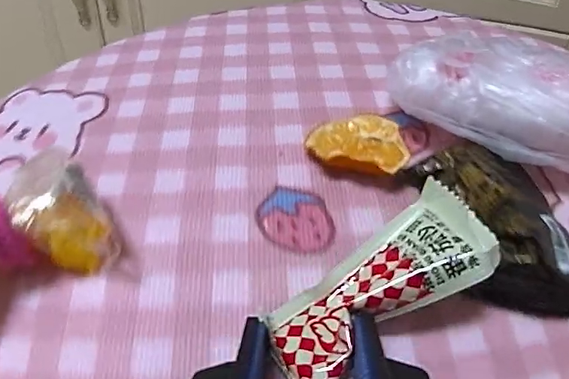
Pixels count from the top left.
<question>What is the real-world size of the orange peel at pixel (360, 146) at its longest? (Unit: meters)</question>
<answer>0.040 meters</answer>
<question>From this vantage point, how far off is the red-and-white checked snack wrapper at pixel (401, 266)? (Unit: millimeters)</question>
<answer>123 millimeters</answer>
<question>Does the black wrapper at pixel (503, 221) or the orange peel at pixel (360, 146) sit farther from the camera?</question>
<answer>the orange peel</answer>
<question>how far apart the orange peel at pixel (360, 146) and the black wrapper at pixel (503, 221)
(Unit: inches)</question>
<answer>2.4 inches</answer>
